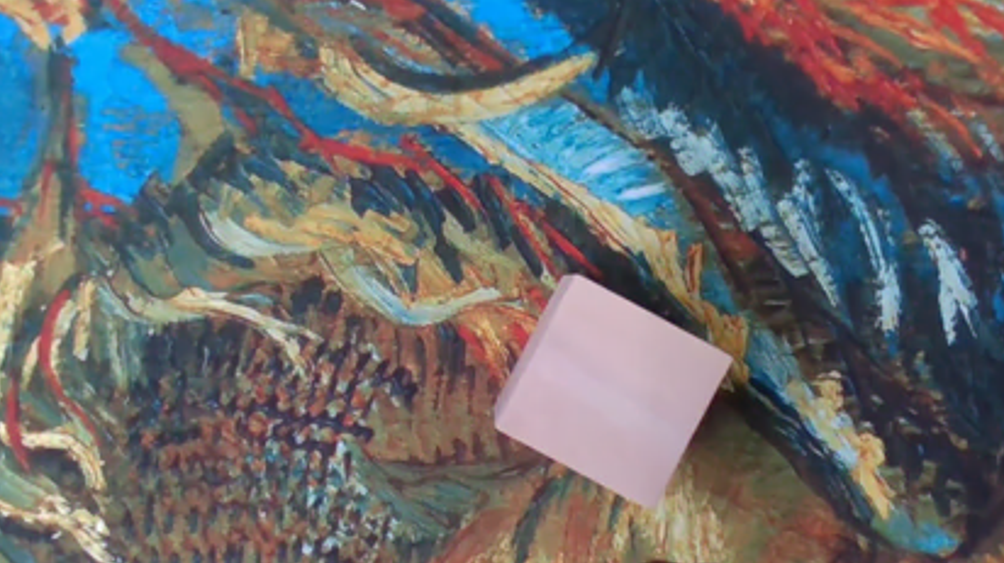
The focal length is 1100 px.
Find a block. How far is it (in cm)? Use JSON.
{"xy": [617, 376], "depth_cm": 36.1}
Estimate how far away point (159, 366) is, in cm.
41.5
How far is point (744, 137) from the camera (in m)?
0.418
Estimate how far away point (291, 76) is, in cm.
41.6
